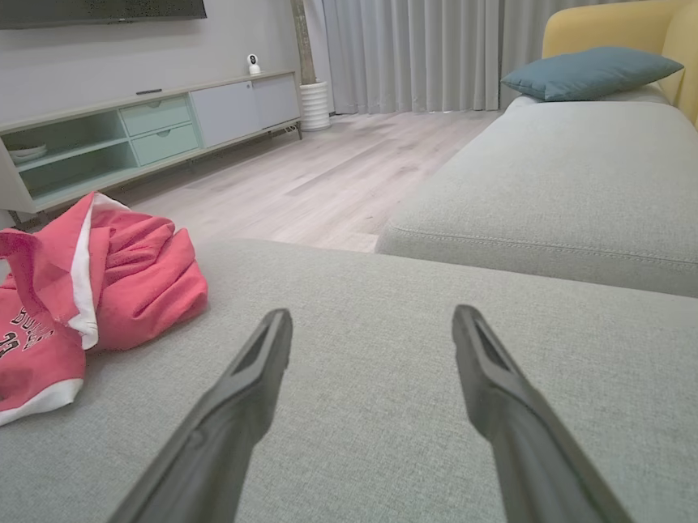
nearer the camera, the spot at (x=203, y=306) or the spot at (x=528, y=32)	The spot at (x=203, y=306).
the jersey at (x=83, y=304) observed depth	0.340 m.
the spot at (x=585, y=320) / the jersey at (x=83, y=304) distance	0.422 m.
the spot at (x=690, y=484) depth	0.186 m.
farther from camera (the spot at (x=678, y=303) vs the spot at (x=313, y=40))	The spot at (x=313, y=40).
